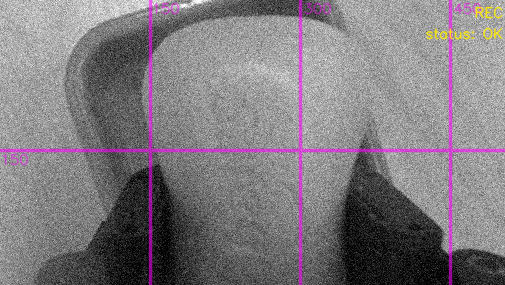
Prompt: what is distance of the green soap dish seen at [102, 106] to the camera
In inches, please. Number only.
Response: 5.2

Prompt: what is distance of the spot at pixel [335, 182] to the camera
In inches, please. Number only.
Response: 3.2

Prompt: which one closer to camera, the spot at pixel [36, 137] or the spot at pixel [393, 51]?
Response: spot at pixel [36, 137]

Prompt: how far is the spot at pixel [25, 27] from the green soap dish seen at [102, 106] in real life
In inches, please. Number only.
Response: 2.2

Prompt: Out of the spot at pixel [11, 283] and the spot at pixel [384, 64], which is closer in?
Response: spot at pixel [11, 283]

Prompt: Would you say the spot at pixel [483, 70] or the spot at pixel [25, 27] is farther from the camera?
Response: spot at pixel [483, 70]

